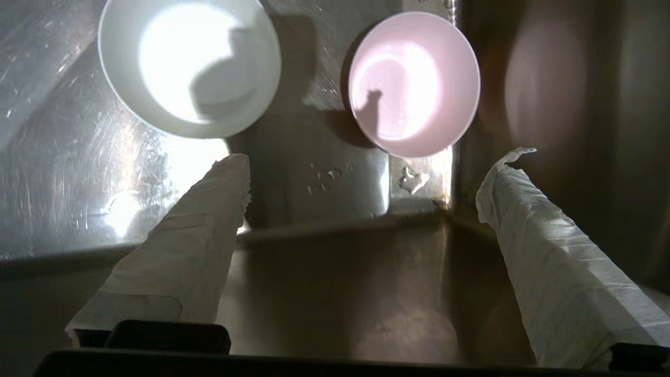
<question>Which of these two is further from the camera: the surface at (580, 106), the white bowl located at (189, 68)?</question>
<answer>The white bowl located at (189, 68)</answer>
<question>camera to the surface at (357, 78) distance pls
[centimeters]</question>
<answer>31.4 centimetres</answer>
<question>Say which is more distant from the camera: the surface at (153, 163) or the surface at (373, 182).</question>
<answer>The surface at (373, 182)</answer>
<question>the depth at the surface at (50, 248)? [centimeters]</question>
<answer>27.4 centimetres</answer>
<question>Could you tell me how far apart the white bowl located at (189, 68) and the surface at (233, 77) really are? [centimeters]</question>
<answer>3.6 centimetres</answer>
